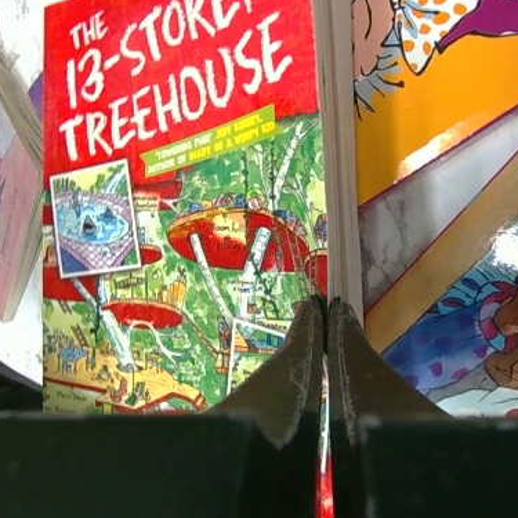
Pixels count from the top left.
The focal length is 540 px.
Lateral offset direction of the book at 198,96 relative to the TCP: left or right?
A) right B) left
B
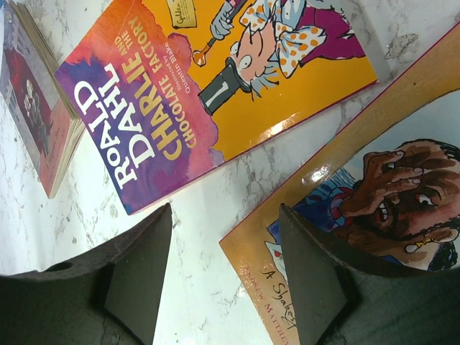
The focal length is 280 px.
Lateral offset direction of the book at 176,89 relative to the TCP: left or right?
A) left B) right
A
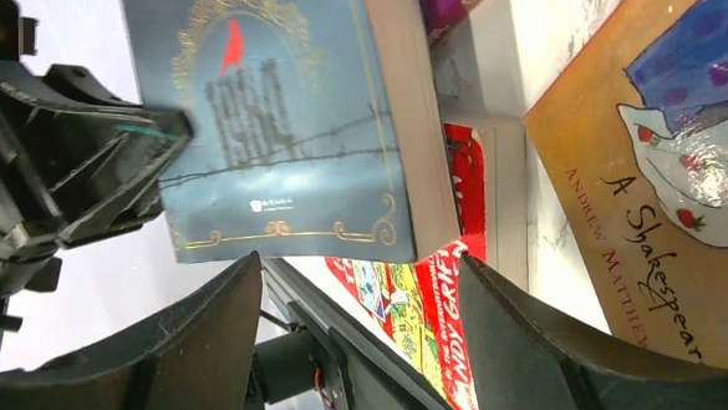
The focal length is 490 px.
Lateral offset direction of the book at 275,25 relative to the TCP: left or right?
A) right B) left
B
